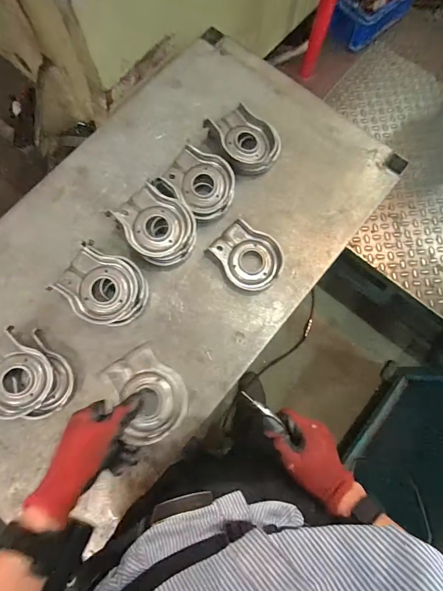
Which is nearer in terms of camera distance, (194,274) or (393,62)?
(194,274)

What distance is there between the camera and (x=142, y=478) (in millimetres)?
497

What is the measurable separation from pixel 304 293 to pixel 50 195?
48.3 centimetres

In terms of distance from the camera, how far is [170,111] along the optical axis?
2.024 ft

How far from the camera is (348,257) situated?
1.25 meters

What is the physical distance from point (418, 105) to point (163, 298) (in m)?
1.21

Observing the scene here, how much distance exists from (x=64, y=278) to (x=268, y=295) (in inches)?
13.13

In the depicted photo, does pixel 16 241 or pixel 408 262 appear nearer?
pixel 16 241

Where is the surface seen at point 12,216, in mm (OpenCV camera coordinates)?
(-371, -141, 575)

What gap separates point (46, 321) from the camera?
1.788 ft

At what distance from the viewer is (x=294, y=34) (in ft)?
3.46

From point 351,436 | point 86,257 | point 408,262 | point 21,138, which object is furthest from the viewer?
point 21,138

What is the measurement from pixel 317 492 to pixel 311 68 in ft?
4.09

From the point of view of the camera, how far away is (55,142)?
48.57 inches

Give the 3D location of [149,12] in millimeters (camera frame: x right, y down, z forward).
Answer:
(-167, -655, 747)

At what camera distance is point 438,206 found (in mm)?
1057

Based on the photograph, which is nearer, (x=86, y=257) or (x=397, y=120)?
(x=86, y=257)

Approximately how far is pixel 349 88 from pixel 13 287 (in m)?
1.26

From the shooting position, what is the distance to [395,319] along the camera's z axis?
1249 mm

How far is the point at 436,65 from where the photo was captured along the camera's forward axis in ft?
4.26

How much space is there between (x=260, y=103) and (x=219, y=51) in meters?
0.15

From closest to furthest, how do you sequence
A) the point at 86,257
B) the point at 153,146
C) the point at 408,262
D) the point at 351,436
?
the point at 86,257 < the point at 153,146 < the point at 408,262 < the point at 351,436

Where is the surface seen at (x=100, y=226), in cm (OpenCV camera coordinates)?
(-21.9, -12.6, 58.5)
